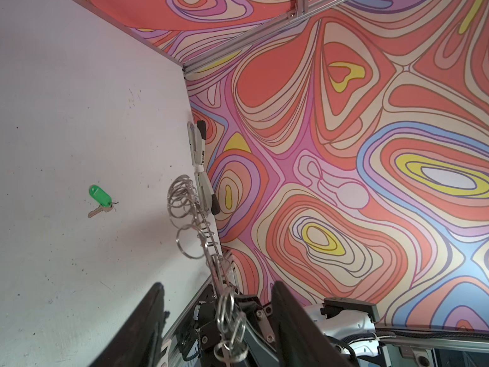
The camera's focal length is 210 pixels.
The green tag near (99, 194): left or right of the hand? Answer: Left.
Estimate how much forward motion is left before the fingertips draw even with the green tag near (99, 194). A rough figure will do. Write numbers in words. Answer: Twenty-nine centimetres.
